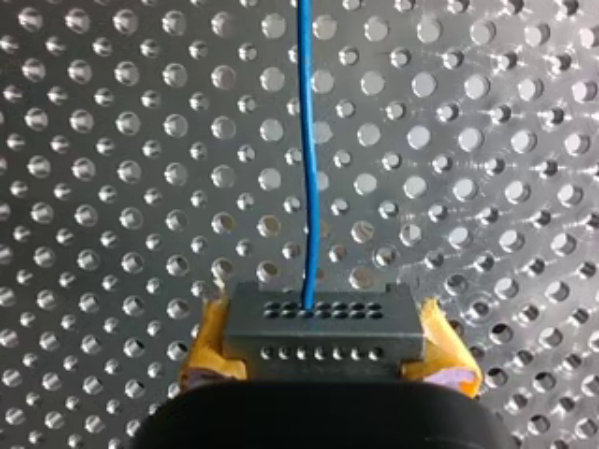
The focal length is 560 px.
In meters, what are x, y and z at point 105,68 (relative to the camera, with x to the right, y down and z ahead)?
(-0.079, -0.064, 0.236)

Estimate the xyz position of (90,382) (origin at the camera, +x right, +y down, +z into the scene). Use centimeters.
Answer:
(-9.8, 7.4, 26.6)

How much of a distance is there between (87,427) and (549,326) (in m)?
0.215

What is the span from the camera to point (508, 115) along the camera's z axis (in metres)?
0.220

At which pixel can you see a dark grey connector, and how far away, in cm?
(322, 324), 11.7 cm

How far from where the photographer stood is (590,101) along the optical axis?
0.706 ft

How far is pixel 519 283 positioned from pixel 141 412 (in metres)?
0.180

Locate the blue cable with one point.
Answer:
[307,159]

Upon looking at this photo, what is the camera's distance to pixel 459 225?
23.0 centimetres

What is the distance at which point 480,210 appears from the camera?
22.8 cm

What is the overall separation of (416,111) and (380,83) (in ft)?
0.059

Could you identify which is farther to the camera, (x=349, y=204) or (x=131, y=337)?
(x=131, y=337)

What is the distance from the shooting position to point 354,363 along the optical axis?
116 mm

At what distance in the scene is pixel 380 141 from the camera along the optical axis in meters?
0.228

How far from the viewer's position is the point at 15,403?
27.1 cm

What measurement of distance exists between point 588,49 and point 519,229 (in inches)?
2.84

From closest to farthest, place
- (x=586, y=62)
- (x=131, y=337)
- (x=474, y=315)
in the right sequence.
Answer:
(x=586, y=62) → (x=474, y=315) → (x=131, y=337)

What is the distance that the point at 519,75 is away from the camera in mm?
217

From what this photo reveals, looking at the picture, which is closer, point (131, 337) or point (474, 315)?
point (474, 315)
